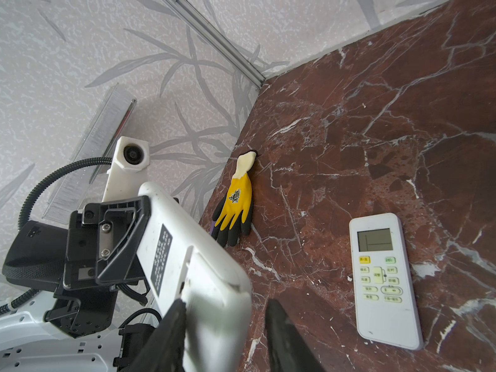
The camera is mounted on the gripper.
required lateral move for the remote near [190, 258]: left
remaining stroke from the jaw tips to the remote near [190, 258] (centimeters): 1.5
